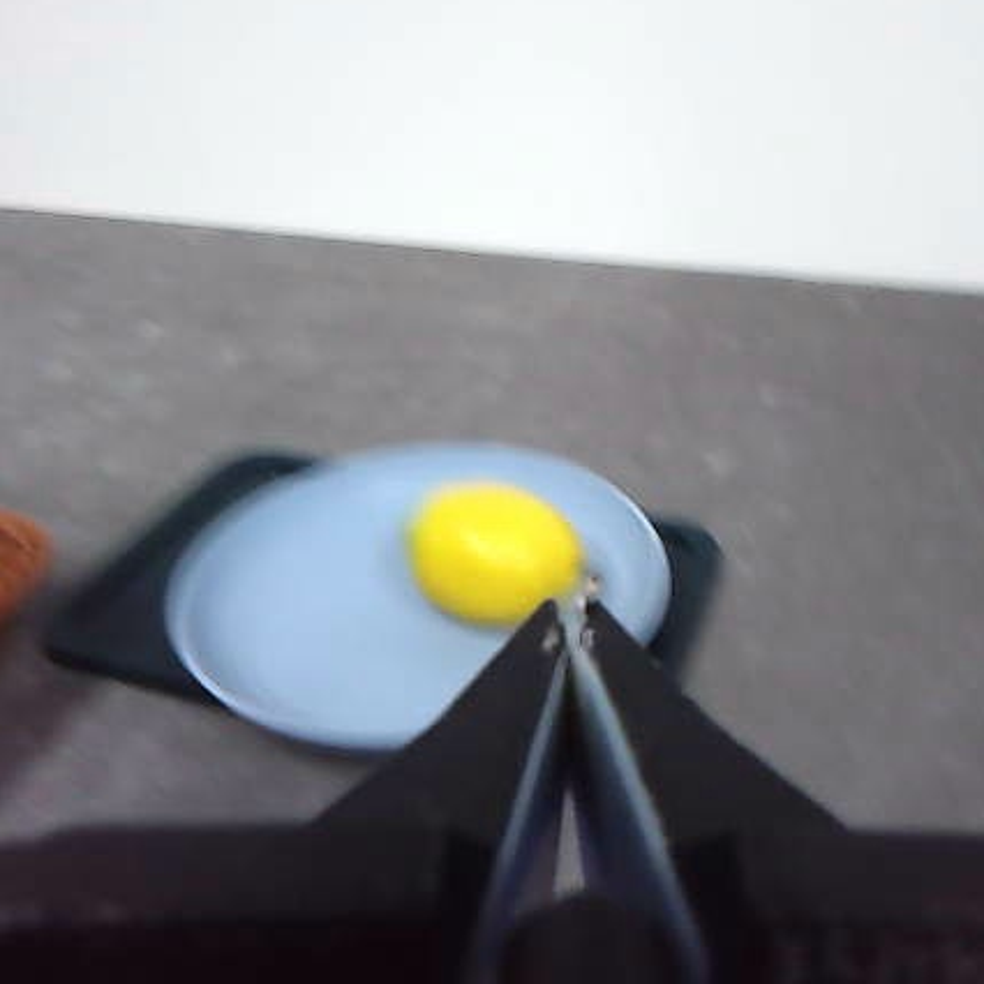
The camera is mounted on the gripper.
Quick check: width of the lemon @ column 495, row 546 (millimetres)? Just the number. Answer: 72
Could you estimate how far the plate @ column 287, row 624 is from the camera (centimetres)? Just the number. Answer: 44.0
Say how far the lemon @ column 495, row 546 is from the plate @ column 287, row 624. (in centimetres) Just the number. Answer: 10.2
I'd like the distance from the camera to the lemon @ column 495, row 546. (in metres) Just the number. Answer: 0.409
